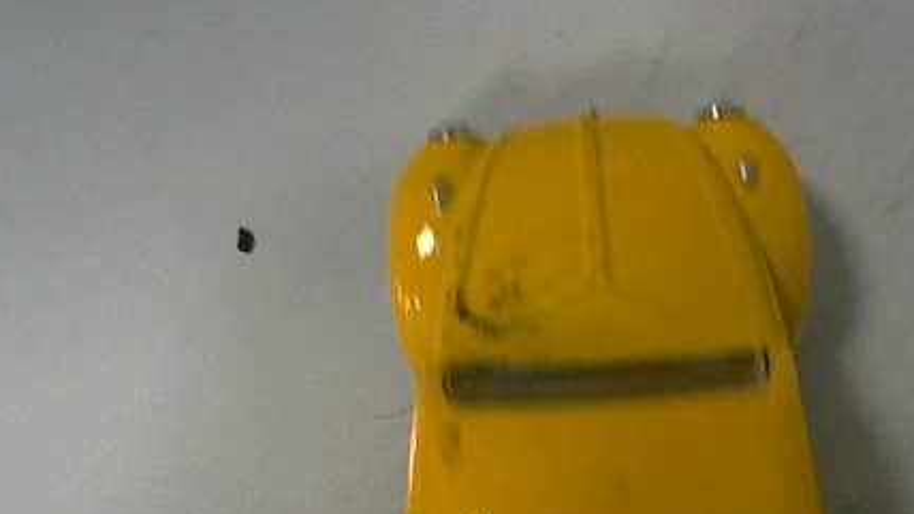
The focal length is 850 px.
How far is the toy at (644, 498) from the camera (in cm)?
8.7
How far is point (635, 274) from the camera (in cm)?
8.8
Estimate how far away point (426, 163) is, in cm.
9.9
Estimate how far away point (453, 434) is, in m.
0.085
